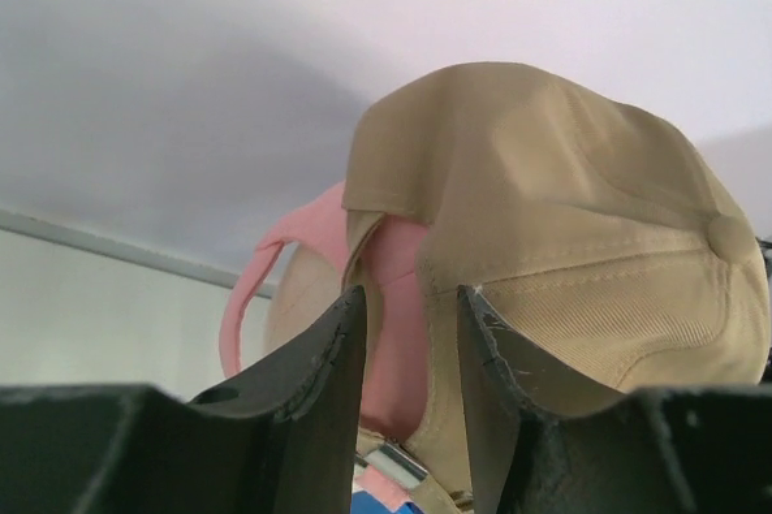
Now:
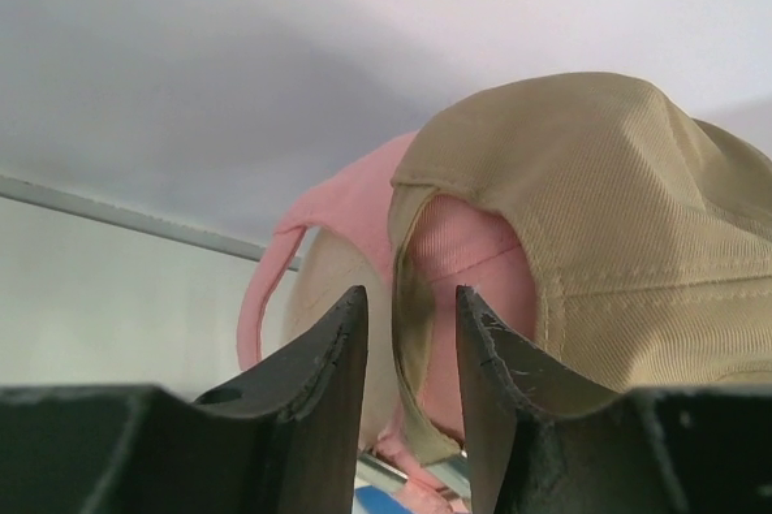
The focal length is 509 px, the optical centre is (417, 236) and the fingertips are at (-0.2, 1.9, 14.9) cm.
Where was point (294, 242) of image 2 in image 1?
[272, 257]
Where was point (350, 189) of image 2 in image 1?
[322, 209]
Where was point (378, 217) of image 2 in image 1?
[340, 233]
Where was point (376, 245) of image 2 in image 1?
[340, 256]
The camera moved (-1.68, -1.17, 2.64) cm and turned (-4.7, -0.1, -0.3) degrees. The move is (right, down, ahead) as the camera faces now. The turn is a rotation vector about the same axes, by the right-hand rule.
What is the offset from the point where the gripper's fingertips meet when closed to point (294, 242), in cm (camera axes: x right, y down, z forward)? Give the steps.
Match in image 1: (272, 257)
Lens distortion: small
Without the rotation = (272, 257) rotated by (4.7, 0.1, 0.3) degrees = (273, 214)
Disparity in y = 214 - 242 = -28 px
Pixels from centre = 214 - 236 = -22 px
Depth = (focal length × move down - pixels from centre × move ahead) / disparity = (509 × (-1.17) - (-22) × 2.64) / (-28) = (-595.53 - (-58.08)) / (-28) = -537.45 / (-28) = 19.2 cm
Right of the camera = (x - centre x) × depth / focal length = (294 - 417) × 19.2 / 509 = -4.6 cm
Down from the camera = (y - centre y) × depth / focal length = (242 - 236) × 19.2 / 509 = 0.2 cm
Offset = (right, down, depth) - fingertips = (-4.6, 0.2, 19.2) - (-0.2, 1.9, 14.9) = (-4.4, -1.7, 4.3) cm
Between the fingers? no
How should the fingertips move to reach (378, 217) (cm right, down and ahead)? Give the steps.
Match in image 1: (340, 233)
Lens distortion: small
Without the rotation = (340, 233) rotated by (4.7, 0.1, 0.3) degrees = (341, 191)
Disparity in x = 341 - 378 = -37 px
Pixels from centre = 341 - 417 = -76 px
Depth = (focal length × move right - pixels from centre × move ahead) / disparity = (509 × (-1.68) - (-76) × 2.64) / (-37) = (-855.12 - (-200.64)) / (-37) = -654.48 / (-37) = 17.7 cm
Right of the camera = (x - centre x) × depth / focal length = (378 - 417) × 17.7 / 509 = -1.4 cm
Down from the camera = (y - centre y) × depth / focal length = (217 - 236) × 17.7 / 509 = -0.7 cm
Offset = (right, down, depth) - fingertips = (-1.4, -0.7, 17.7) - (-0.2, 1.9, 14.9) = (-1.2, -2.6, 2.8) cm
Between the fingers? no
